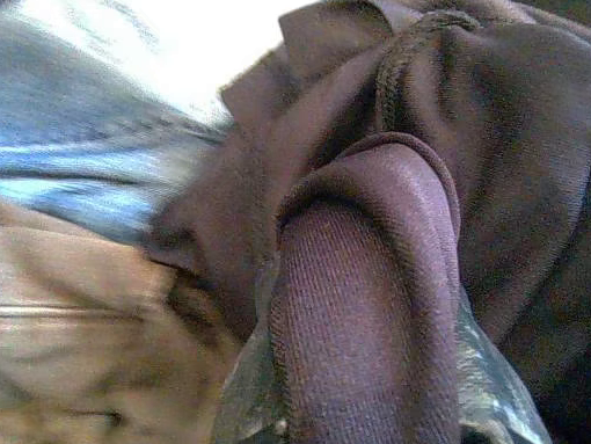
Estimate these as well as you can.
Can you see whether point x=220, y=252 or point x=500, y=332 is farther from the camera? point x=220, y=252
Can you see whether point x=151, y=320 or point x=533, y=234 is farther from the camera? point x=151, y=320
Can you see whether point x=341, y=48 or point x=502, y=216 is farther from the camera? point x=341, y=48
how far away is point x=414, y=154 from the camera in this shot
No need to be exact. around 7 centimetres
